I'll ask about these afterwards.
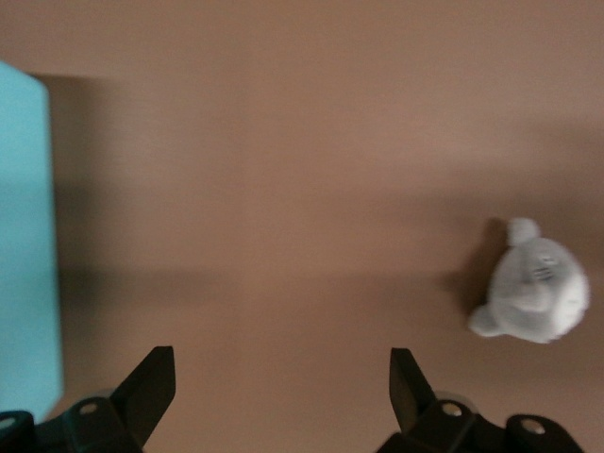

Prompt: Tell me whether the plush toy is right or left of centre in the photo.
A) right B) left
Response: A

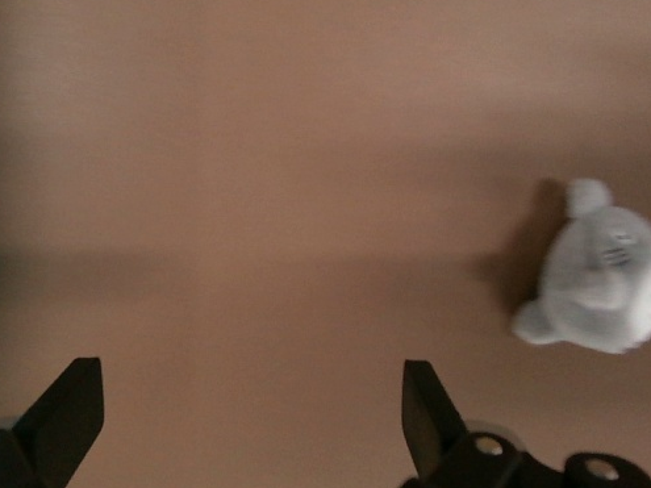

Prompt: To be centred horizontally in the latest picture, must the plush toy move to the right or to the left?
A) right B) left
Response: B

